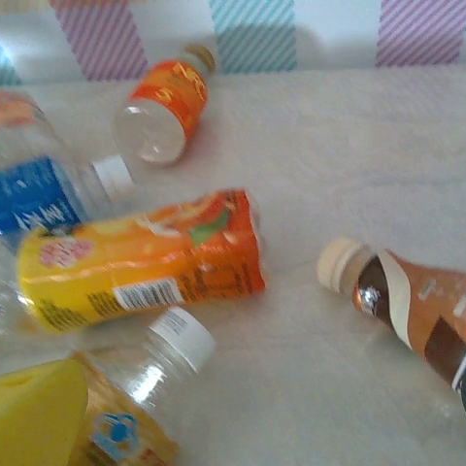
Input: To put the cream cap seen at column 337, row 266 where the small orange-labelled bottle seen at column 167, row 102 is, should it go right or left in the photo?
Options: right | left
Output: left
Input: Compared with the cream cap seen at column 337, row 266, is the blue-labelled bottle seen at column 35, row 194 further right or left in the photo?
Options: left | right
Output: left
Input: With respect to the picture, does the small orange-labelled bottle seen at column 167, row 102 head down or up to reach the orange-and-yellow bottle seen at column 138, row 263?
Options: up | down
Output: down
